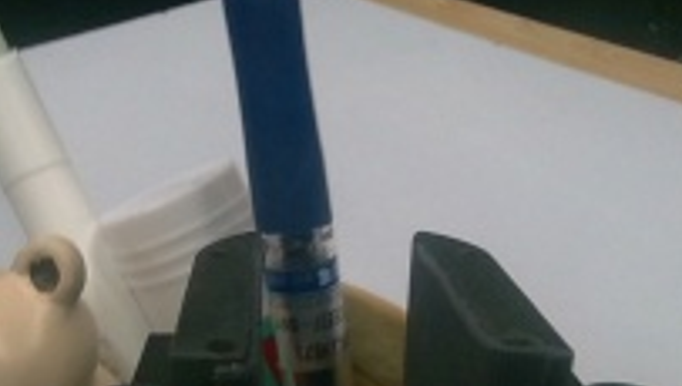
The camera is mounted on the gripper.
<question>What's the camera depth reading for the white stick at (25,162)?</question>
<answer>11.8 cm</answer>
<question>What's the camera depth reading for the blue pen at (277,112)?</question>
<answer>9.5 cm</answer>
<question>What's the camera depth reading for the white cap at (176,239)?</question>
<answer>11.3 cm</answer>
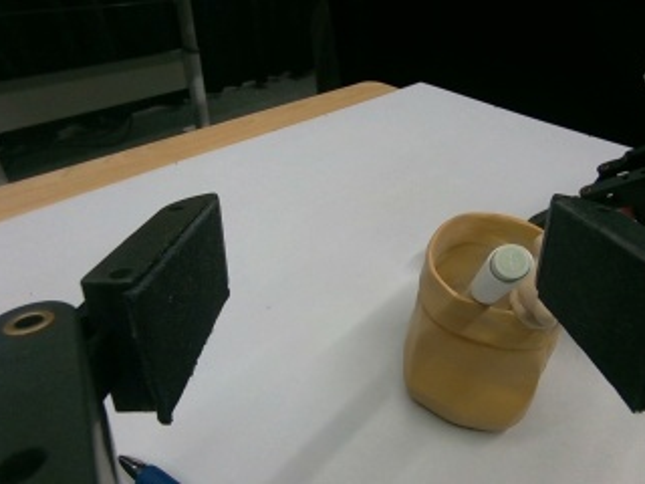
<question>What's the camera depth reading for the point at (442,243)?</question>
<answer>22.2 cm</answer>
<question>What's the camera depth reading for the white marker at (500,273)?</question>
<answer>12.4 cm</answer>
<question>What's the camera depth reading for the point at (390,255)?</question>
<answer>32.3 cm</answer>
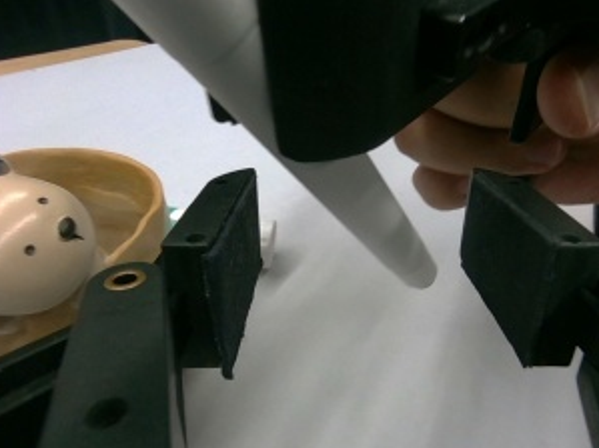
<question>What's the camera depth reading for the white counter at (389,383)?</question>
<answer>17.5 cm</answer>
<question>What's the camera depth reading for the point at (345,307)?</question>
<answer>20.8 cm</answer>
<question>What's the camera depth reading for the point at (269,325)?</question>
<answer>19.6 cm</answer>
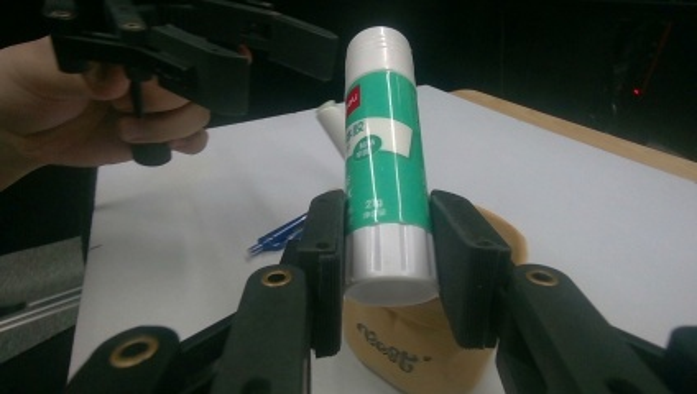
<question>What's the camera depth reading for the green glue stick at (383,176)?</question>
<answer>9.4 cm</answer>
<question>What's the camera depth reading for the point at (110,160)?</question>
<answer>24.5 cm</answer>
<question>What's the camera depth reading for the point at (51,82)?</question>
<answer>17.9 cm</answer>
